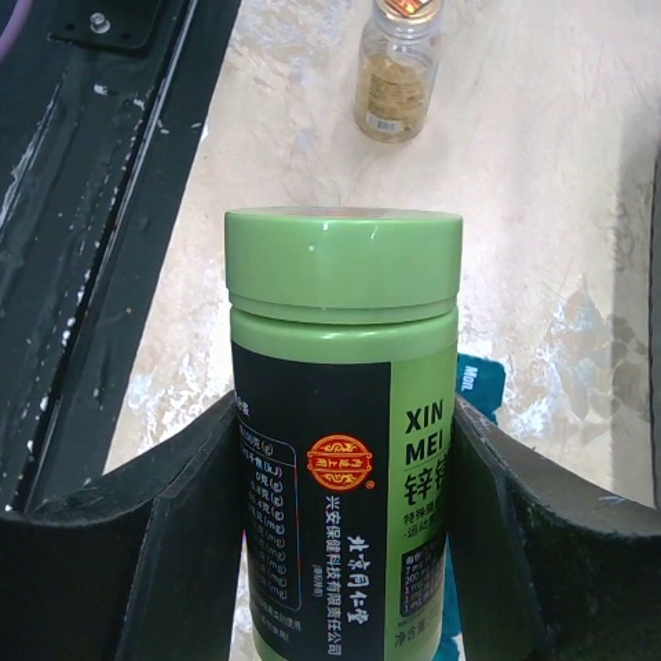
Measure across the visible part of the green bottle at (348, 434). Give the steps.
Real span: about 4.4 cm
Edges: (240, 434), (449, 434)
Span in the image = 449 - 240 = 209 px
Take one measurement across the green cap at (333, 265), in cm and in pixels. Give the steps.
Real span: about 4.5 cm
Edges: (226, 265), (460, 265)
Span in the image = 460 - 226 = 234 px
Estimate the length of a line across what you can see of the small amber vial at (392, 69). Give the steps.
Real span: about 4.7 cm
Edges: (359, 66), (435, 73)
Span in the image = sqrt((435 - 359)^2 + (73 - 66)^2) = 76 px
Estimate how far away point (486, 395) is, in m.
0.299
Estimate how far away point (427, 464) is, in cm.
11.1
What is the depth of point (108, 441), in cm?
30.9
